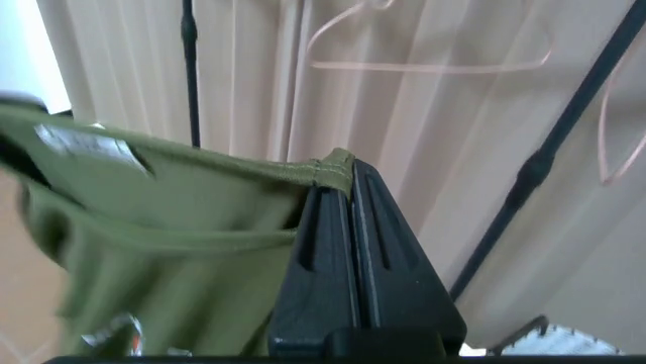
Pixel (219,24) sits 89.4 centimetres from the camera.
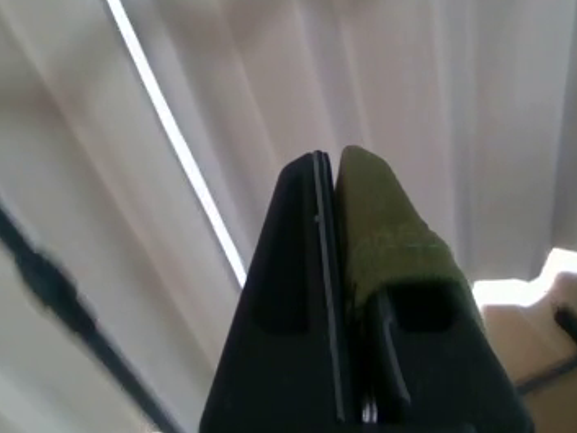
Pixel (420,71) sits 73.2 centimetres from the camera.
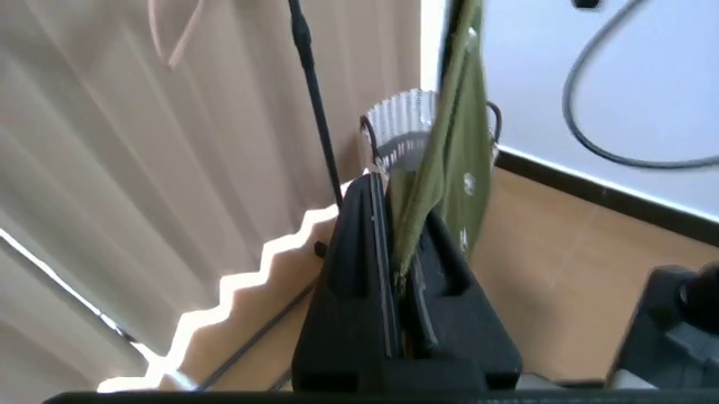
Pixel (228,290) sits 117.9 centimetres from the camera.
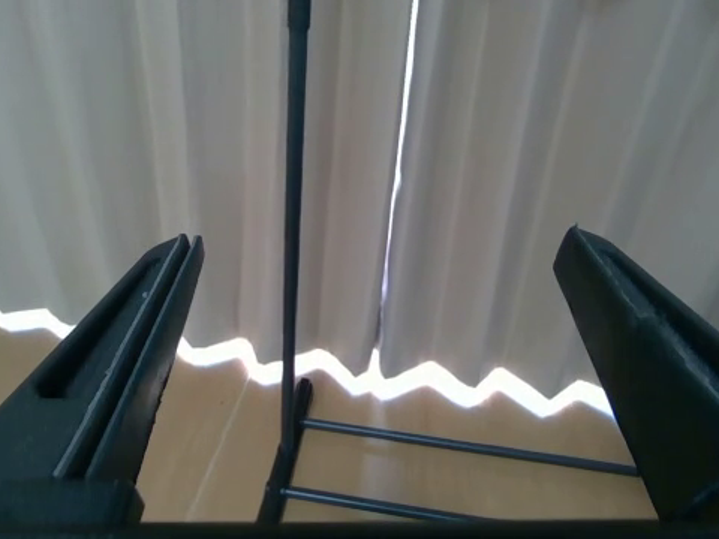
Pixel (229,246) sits 102.9 centimetres from the camera.
